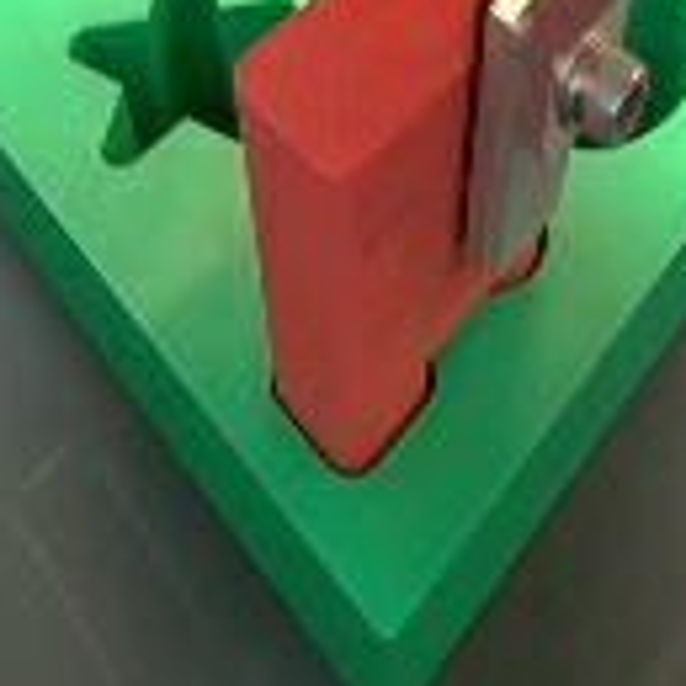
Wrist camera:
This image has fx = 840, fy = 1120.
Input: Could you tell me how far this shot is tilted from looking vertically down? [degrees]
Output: 33°.
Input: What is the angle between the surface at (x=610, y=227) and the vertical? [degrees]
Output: 89°.
